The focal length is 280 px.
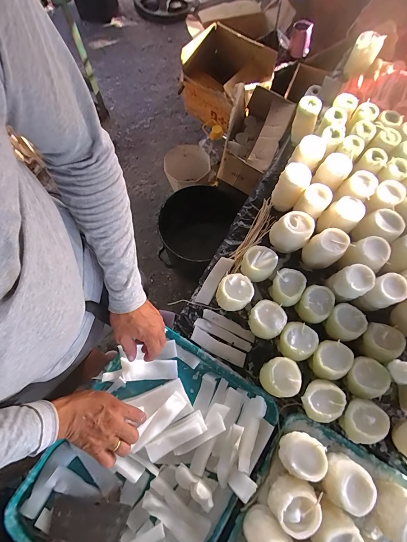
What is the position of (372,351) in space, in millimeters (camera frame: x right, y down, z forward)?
(340, 163, 547)

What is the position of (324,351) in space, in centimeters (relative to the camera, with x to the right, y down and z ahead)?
(23.7, 15.9, 53.6)

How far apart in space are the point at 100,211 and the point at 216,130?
1.029 meters

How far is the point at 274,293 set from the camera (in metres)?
0.584

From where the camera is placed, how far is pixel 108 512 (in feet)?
1.562

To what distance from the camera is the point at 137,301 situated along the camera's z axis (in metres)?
0.463

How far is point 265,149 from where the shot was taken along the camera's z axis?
1099 mm

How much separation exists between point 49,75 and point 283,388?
55.7cm

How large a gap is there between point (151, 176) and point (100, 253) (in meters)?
1.173

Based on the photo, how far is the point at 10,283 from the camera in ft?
0.803

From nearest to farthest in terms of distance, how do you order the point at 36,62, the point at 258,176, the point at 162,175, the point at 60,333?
the point at 36,62 → the point at 60,333 → the point at 258,176 → the point at 162,175

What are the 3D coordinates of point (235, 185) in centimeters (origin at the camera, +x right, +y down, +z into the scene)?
(12.0, -31.9, 104.1)

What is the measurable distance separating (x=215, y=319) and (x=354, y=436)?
33.7cm

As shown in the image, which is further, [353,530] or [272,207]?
[272,207]

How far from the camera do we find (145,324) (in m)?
0.462

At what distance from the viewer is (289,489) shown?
0.435m

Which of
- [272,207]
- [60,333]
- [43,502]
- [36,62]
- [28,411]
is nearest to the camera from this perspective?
[36,62]

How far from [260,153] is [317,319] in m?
0.784

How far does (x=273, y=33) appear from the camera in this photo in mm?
1359

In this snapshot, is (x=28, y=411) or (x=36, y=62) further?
(x=28, y=411)

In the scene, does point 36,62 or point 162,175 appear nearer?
point 36,62

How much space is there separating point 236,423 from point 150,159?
137.9 cm

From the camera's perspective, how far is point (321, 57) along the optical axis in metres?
1.756
